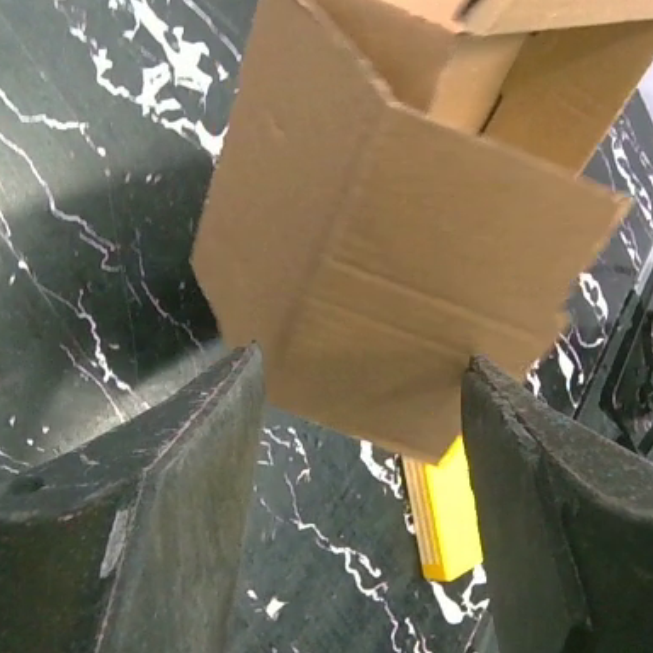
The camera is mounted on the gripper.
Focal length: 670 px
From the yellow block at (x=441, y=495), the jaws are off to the left as seen in the photo.
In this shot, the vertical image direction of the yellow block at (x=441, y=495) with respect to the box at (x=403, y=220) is down.
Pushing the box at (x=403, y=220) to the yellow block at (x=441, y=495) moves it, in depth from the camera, farther
